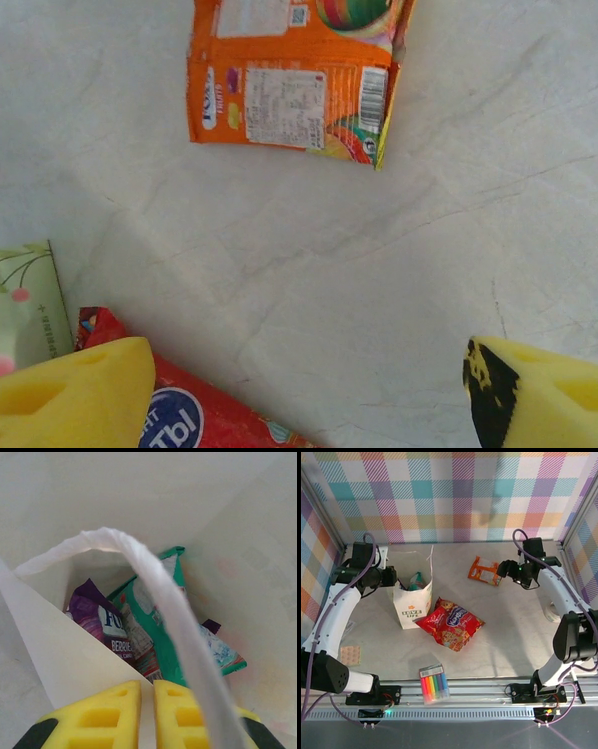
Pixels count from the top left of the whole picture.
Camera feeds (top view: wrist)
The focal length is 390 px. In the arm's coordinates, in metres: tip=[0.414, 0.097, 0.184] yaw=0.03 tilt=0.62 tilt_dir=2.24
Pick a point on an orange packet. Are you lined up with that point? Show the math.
Orange packet: at (297, 59)
Going straight down, the gripper lands at: (412, 271)
Gap right in the image ~ -0.060 m
Gap up in the image ~ 0.131 m
Image right, in the arm's axes = (cos(yaw), sin(yaw)) = (cos(0.03), sin(0.03)) = (1.000, 0.030)
Image up, in the arm's axes = (-sin(yaw), cos(yaw)) = (-0.030, 1.000)
Move = gap right * image right + gap up * image up = -0.060 * (1.000, 0.030) + 0.131 * (-0.030, 1.000) = (-0.064, 0.129) m
New position = tip + move = (0.414, 0.097) + (-0.064, 0.129) = (0.350, 0.226) m
Distance to move = sqrt((-0.064)**2 + 0.129**2) = 0.144 m
Lined up (within 0.02 m)? 0.144 >= 0.02, so no
